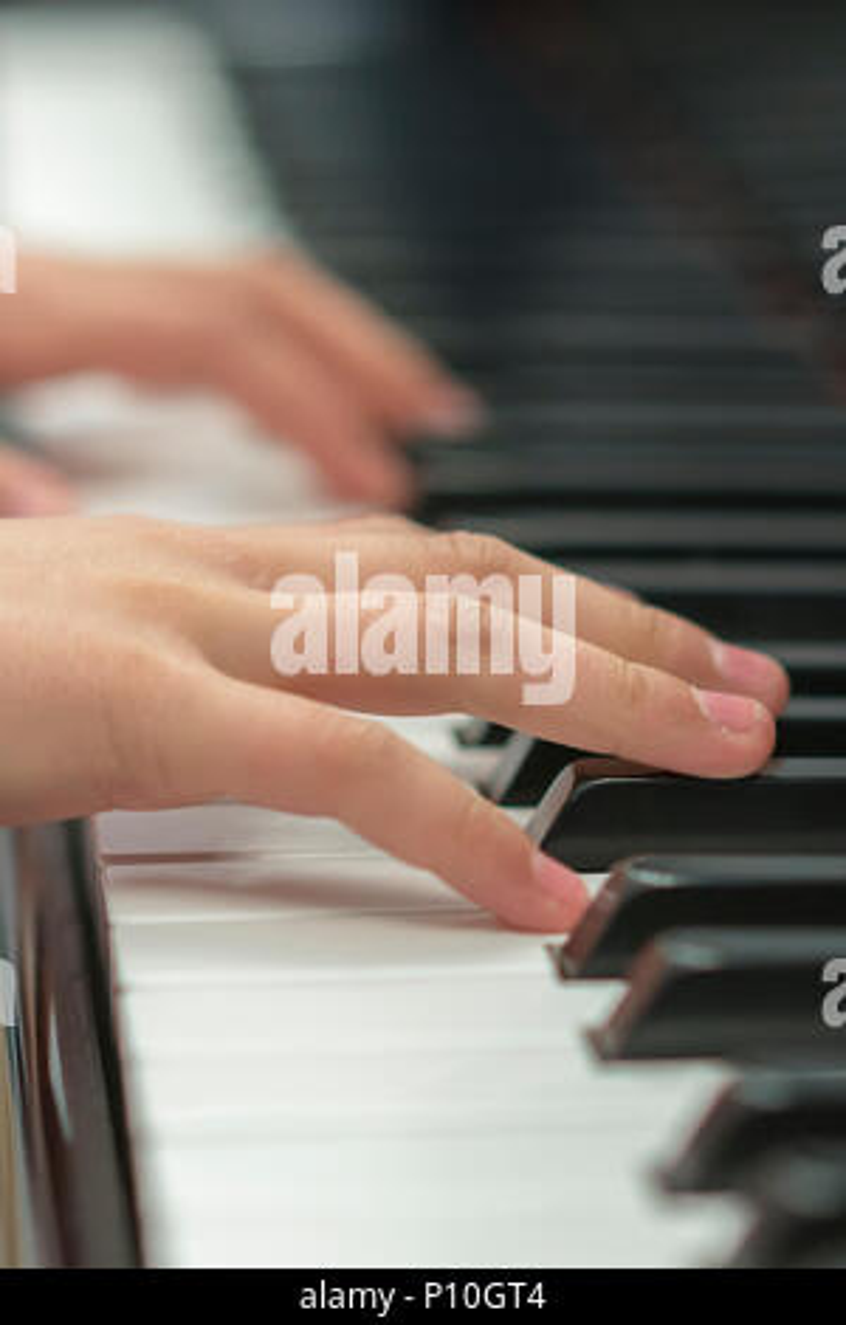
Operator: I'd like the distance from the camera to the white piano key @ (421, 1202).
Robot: about 10.7 inches
